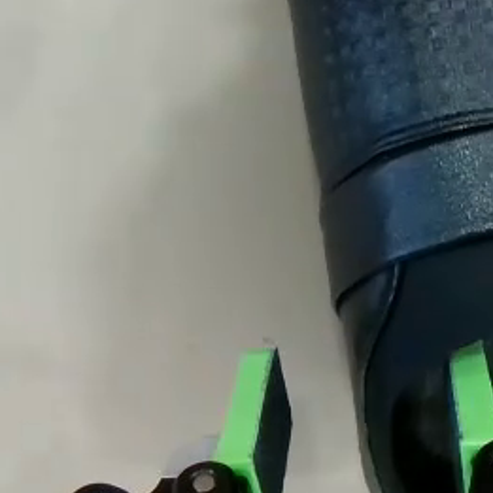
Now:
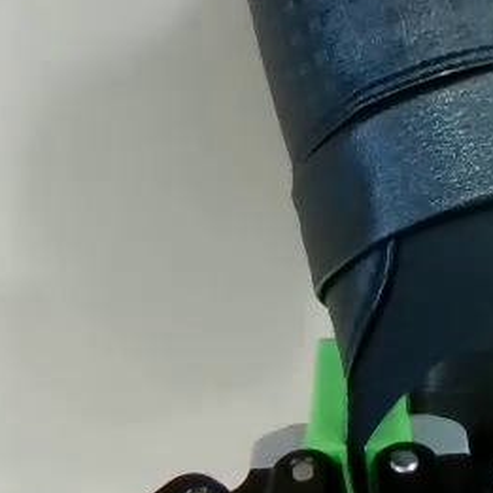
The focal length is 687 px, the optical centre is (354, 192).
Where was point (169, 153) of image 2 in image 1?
[186, 276]
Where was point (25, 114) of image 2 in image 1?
[35, 218]
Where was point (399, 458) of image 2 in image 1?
on the gripper
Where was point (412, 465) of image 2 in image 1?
on the gripper
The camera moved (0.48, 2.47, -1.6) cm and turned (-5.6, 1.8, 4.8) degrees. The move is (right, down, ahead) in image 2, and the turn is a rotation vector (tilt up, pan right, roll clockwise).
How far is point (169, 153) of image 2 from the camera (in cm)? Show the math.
Same point in image 1: (186, 276)
Lens distortion: too large to triangulate
Depth ≈ 23.8 cm
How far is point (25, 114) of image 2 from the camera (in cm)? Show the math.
Same point in image 1: (35, 218)
Lens distortion: too large to triangulate
Depth ≈ 22.1 cm
